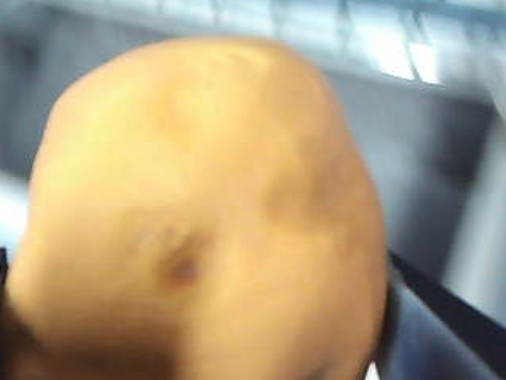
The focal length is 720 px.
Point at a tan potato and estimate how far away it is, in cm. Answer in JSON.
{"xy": [197, 281], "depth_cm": 8.8}
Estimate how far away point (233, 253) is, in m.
0.089
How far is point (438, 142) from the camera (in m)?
0.284
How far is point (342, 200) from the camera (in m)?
0.097
